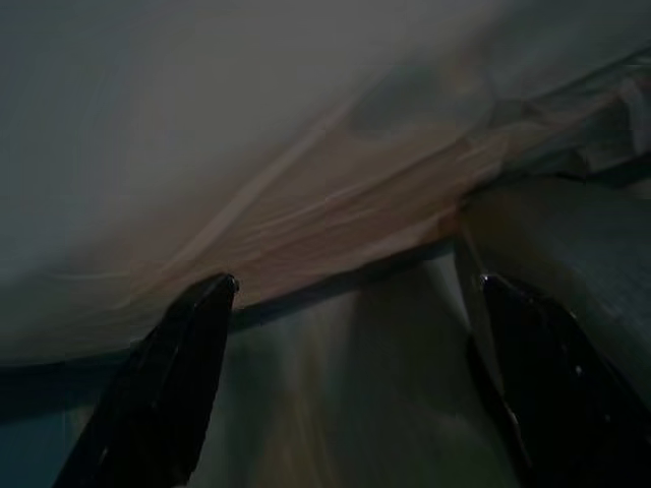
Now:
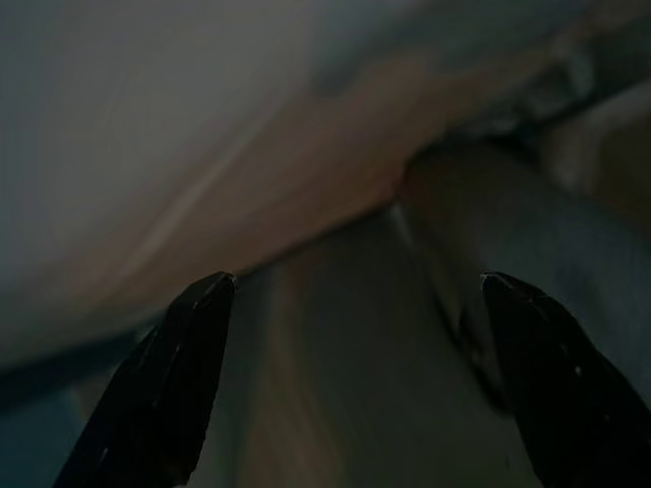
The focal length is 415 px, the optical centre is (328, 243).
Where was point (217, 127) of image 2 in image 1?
[285, 117]
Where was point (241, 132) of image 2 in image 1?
[307, 127]
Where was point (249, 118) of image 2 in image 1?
[317, 112]
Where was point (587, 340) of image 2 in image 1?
on the gripper
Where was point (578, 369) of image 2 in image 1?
on the gripper
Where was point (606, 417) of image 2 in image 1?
on the gripper
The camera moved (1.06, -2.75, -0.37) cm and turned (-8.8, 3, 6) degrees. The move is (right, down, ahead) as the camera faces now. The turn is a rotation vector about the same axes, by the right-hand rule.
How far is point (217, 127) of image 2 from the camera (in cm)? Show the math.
Match in image 1: (285, 117)
Lens distortion: small
Without the rotation = (285, 117) rotated by (8.8, -3, -6) degrees = (242, 49)
Parallax in y = 49 - 127 = -78 px
Pixels from centre = 49 - 243 = -194 px
Depth = (focal length * move down - pixels from centre * move ahead) / parallax = (415 * (-2.75) - (-194) * (-0.37)) / (-78) = (-1141.25 - 71.78) / (-78) = -1213.03 / (-78) = 15.6 cm
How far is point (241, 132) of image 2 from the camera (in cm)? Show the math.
Match in image 1: (307, 127)
Lens distortion: small
Without the rotation = (307, 127) rotated by (8.8, -3, -6) degrees = (267, 58)
Parallax in y = 58 - 132 = -74 px
Pixels from centre = 58 - 243 = -185 px
Depth = (focal length * move down - pixels from centre * move ahead) / parallax = (415 * (-2.75) - (-185) * (-0.37)) / (-74) = (-1141.25 - 68.45) / (-74) = -1209.7 / (-74) = 16.3 cm
